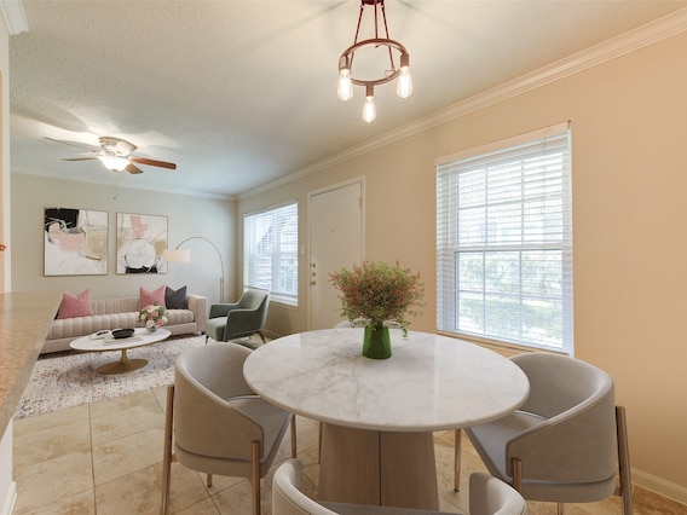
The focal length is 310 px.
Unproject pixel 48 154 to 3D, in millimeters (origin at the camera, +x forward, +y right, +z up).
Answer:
(3458, -3459, 1210)

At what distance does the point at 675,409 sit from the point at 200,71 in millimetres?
3415

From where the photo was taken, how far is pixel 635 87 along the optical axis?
1852mm

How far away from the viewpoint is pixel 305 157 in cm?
377

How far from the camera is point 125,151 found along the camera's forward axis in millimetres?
3239

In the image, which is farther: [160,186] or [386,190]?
[160,186]

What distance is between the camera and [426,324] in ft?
9.16

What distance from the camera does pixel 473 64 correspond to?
2061 mm

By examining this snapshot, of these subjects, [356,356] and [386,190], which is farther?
[386,190]

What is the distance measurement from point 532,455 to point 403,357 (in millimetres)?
555

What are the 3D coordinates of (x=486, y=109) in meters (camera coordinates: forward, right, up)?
(2.44, 1.09, 1.13)

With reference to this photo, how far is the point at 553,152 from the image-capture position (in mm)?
2147

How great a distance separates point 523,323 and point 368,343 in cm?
141

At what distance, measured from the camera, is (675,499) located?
1725mm

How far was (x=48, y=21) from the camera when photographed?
5.13 feet

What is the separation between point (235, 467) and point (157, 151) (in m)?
3.52

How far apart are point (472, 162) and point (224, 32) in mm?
1930

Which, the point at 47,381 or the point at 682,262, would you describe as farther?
the point at 47,381

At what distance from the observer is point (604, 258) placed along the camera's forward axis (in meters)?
1.96

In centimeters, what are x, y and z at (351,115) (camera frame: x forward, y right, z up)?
(272, 6, 124)

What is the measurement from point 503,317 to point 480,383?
1367mm

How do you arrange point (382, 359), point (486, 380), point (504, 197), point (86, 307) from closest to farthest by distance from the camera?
point (486, 380) → point (382, 359) → point (504, 197) → point (86, 307)

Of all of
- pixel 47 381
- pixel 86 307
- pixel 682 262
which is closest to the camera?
pixel 682 262
